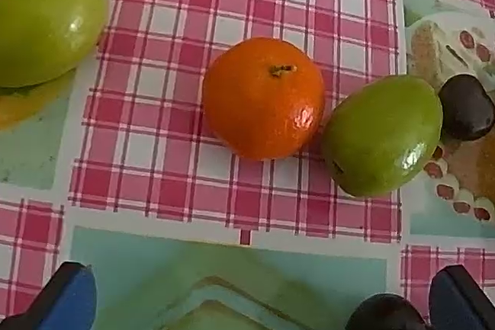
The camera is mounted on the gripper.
What would you say the width of the green fruit seen at (380, 134) is in cm? Reply in plain English.
Answer: Something like 3.4 centimeters.
In the real world, how wide is the orange seen at (261, 90) in cm? Reply in plain English.
Answer: It's about 3.9 centimeters across.
need distance the orange seen at (261, 90) to the green fruit seen at (380, 134)
Measure in cm. Reply in plain English.
Answer: Roughly 4.1 centimeters.
What is the distance between the camera and the orange seen at (261, 90) in cm? Reply in plain English.
Answer: Roughly 14.1 centimeters.
Can you tell how far the green fruit seen at (380, 134) is from the camera in cm? Reply in plain English.
Answer: The depth is 14.8 centimeters.
